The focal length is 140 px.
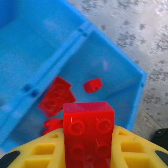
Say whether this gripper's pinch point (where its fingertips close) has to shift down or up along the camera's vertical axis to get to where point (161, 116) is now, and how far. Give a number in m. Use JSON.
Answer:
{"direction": "down", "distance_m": 0.062}

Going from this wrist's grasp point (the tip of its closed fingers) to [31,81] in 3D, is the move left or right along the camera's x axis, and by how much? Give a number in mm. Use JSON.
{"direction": "left", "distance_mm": 64}

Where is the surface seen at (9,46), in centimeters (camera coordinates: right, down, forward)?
(-15.2, -7.6, 27.6)

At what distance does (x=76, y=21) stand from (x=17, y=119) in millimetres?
193

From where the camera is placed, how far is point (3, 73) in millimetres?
253

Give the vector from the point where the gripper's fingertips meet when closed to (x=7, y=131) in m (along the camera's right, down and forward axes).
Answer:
(-0.088, 0.019, 0.061)

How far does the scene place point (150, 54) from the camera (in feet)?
0.978

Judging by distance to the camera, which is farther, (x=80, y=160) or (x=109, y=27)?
(x=109, y=27)

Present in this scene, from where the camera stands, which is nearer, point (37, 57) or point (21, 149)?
point (21, 149)

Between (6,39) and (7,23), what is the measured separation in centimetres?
3.9

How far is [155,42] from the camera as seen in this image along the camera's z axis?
0.277 m

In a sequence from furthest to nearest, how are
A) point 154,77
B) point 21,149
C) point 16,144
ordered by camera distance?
point 154,77 > point 16,144 > point 21,149

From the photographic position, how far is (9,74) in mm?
258

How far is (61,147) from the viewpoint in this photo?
0.066 metres

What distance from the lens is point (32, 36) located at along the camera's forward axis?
1.007 ft

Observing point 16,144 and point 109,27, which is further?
point 109,27

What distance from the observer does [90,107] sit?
84mm

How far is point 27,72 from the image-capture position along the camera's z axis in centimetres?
27.5

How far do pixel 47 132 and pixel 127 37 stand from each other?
0.255 metres

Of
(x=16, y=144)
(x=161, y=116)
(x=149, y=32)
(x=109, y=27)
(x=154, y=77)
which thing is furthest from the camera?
(x=161, y=116)

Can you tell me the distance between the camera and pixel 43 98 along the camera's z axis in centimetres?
23.3

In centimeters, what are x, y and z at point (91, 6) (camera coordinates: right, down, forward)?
(1.7, -17.0, 29.9)

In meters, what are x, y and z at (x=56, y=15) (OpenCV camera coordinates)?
(-0.053, -0.130, 0.261)

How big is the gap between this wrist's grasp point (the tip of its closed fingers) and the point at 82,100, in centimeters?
21.8

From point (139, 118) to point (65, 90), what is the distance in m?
0.242

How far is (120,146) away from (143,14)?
0.266 metres

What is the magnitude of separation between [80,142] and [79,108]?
20mm
